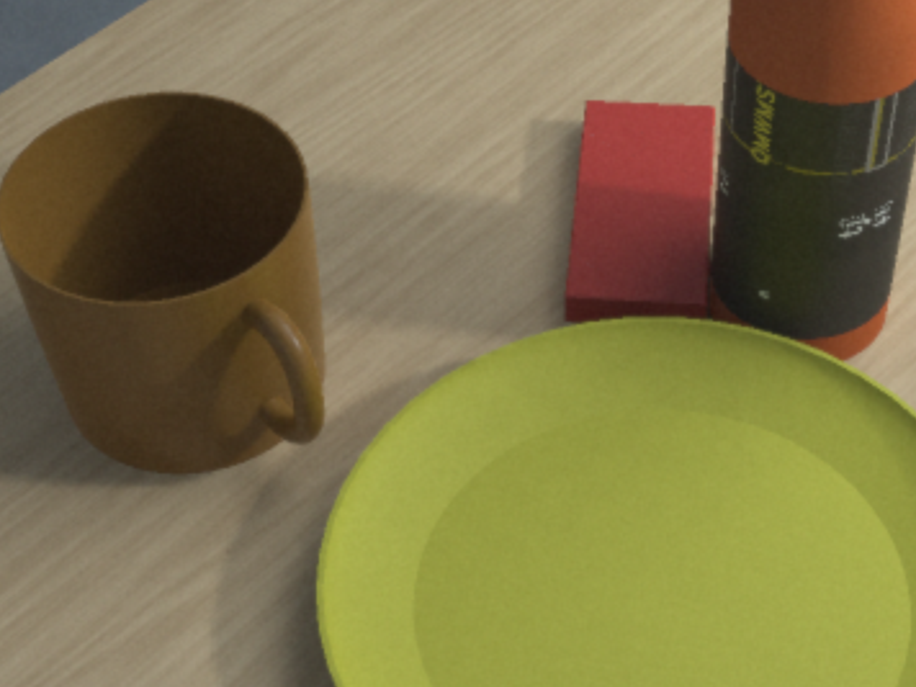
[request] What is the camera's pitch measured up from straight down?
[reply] 43°
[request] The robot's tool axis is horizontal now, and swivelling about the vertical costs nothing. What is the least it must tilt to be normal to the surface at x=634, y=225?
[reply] 90°
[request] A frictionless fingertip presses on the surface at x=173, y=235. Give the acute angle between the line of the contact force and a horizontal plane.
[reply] 3°
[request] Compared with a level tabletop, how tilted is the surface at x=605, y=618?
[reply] 0°
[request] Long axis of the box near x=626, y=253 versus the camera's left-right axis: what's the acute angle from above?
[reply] 84°
